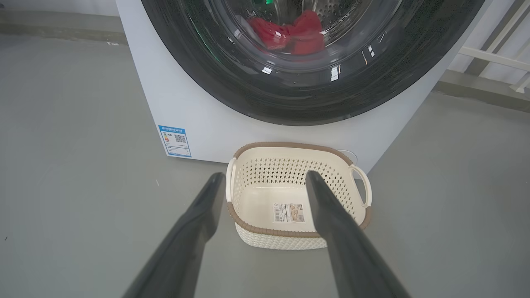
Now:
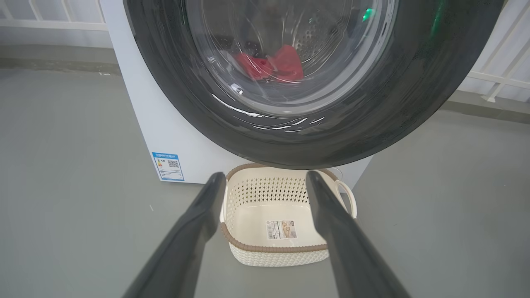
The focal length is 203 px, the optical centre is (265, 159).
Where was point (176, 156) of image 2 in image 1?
[183, 131]
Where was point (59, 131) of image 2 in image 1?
[66, 101]
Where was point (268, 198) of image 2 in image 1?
[277, 179]
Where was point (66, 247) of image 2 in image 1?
[71, 217]
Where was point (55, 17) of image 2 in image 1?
out of view
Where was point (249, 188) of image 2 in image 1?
[258, 169]
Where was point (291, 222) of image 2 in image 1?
[299, 206]
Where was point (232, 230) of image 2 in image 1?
[239, 210]
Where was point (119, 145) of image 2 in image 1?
[126, 117]
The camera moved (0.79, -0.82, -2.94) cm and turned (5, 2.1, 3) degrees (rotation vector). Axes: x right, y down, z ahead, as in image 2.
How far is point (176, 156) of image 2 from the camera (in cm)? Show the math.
Match in image 1: (183, 131)
Lens distortion: small
With the camera's turn undone = (183, 131) rotated by (-5, -2.1, -3) degrees = (174, 153)
Disparity in y = 153 − 156 = -3 px, too small to triangulate
Estimated depth ≈ 54.1 cm
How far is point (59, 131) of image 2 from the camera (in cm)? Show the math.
Match in image 1: (66, 101)
Lens distortion: too large to triangulate
Estimated depth ≈ 76.2 cm
